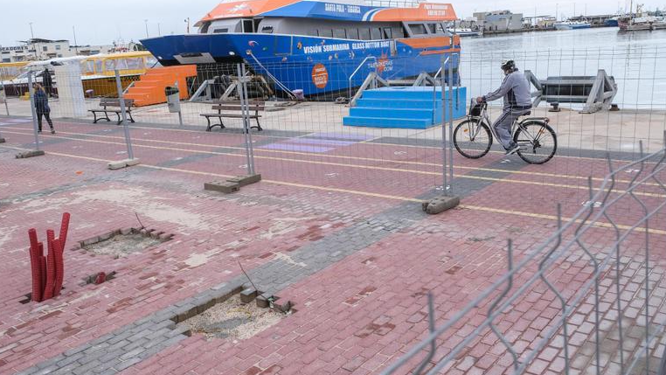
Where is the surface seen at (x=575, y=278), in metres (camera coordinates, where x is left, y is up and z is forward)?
(-2.18, -0.81, 5.20)

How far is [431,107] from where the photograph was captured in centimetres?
1470

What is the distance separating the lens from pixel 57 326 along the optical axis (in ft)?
15.9

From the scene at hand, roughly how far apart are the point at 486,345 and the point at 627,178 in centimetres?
528

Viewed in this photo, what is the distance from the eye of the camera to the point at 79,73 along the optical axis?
23.1 m

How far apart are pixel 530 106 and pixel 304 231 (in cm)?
487

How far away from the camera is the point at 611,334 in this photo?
4233 millimetres

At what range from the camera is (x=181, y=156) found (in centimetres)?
1275

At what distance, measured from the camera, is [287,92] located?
2246cm

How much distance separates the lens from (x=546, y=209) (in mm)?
7239

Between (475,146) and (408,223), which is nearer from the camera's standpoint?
(408,223)

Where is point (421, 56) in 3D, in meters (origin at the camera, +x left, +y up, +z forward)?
(-4.53, 6.71, 29.20)

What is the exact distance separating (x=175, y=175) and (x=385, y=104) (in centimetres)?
694

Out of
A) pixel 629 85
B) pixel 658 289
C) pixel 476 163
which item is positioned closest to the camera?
pixel 658 289

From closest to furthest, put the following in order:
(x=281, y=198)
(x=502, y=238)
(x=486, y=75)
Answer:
(x=502, y=238) < (x=281, y=198) < (x=486, y=75)

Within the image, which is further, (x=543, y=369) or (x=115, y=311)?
(x=115, y=311)

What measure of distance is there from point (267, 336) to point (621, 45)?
5241 cm

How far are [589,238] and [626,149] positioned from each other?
5.32m

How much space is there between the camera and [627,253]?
5676mm

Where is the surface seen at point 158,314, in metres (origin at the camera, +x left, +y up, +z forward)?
(1.51, -1.10, 4.93)

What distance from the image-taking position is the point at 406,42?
1097 inches

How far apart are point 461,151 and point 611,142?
315 centimetres

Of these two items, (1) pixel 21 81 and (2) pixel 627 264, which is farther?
(1) pixel 21 81
